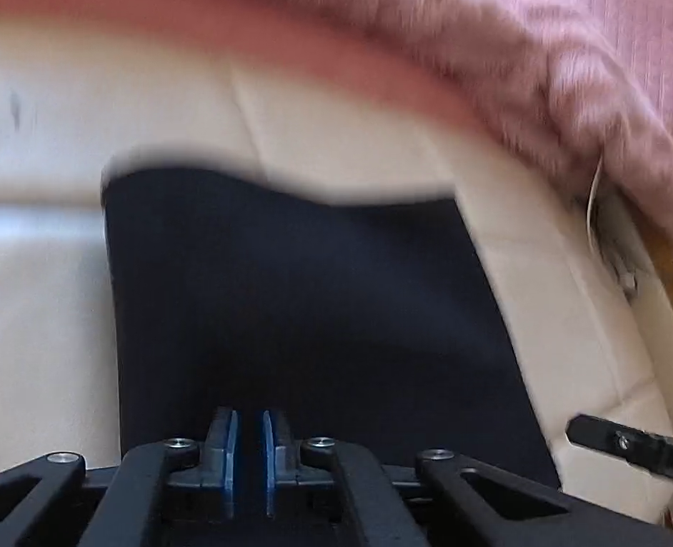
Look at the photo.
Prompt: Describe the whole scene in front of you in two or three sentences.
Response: A flat black item that looks like fabric lies on a cream, leather-like surface with seams. Fluffy material is bunched up at the top right, with a thin pale cord or strap near it. My dark gripper is at the bottom of the view, and part of another dark object sticks in from the right edge.

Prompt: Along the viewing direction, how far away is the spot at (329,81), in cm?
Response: 42.4 cm, roughly.

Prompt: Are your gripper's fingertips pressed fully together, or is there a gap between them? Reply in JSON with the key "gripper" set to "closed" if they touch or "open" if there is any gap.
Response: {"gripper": "open"}

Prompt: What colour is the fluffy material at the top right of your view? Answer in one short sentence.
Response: The fluffy material is pink.

